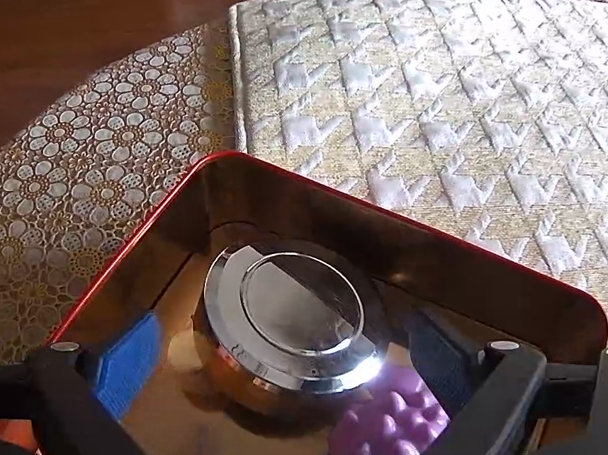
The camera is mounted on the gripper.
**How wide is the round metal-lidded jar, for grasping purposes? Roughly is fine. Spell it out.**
seventy-one millimetres

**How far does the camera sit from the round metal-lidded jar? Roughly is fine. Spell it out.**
one hundred eighty-eight millimetres

